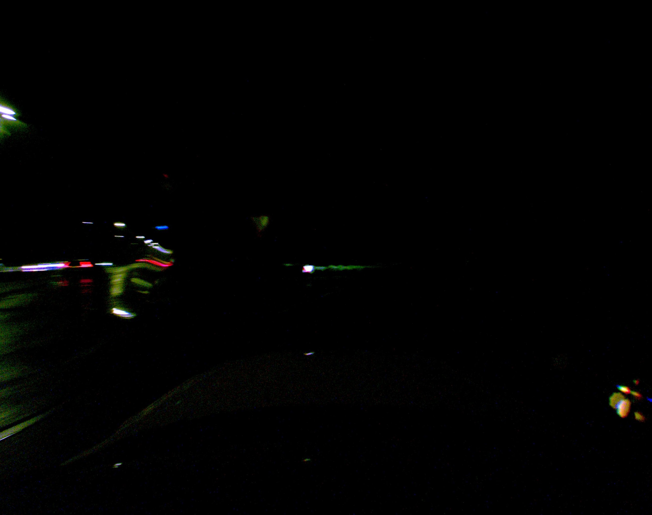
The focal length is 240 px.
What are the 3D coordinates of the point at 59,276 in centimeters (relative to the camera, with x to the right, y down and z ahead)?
(-2189, 163, 1967)

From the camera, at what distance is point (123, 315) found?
6.44 metres

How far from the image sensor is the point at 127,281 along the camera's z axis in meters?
5.41

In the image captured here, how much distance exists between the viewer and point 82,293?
11.0 m

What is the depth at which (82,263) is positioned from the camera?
20.6 m

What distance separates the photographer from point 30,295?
1017 cm

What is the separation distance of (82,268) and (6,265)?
7.86 meters

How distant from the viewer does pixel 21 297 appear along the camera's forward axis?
9793 mm

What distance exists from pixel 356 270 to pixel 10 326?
1789cm

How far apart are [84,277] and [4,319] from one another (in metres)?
18.7

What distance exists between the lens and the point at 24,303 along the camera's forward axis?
8.52 meters

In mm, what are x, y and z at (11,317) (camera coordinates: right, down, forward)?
(-8508, 1625, 6515)

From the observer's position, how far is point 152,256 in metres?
39.2

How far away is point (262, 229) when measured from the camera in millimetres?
9119

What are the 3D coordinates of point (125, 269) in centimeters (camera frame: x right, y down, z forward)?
(-462, 29, 551)
